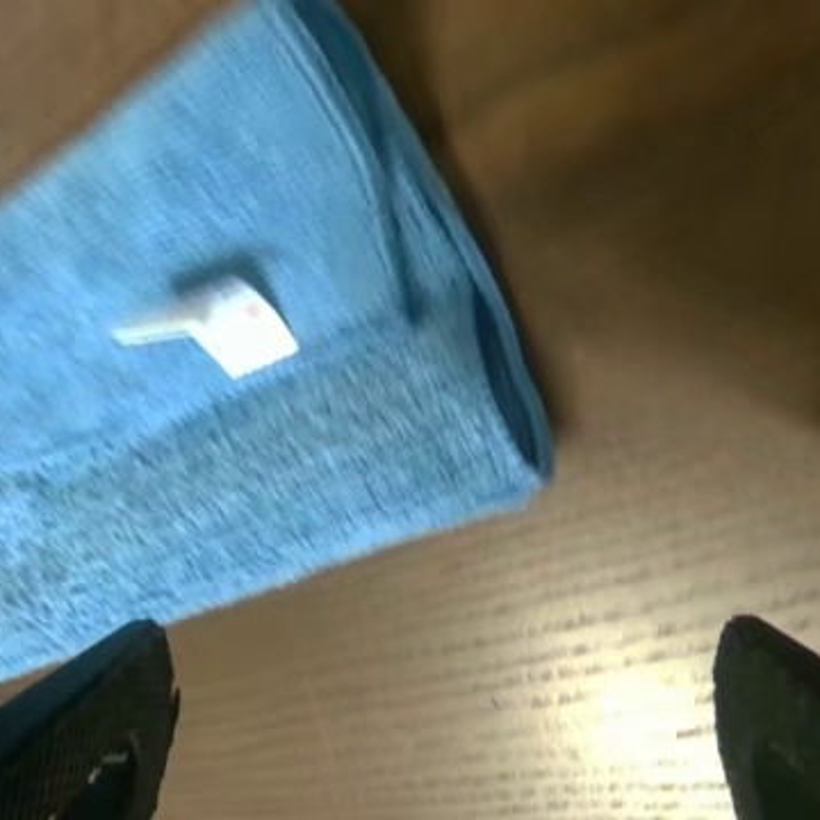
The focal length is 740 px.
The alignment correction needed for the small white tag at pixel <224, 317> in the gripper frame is 4.4 centimeters left and 2.3 centimeters up.
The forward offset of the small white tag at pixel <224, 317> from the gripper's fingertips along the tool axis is 7.7 centimeters.
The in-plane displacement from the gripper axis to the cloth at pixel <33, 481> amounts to 11.4 centimeters left and 3.5 centimeters down.
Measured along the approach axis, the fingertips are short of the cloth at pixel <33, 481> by 10.8 centimeters.
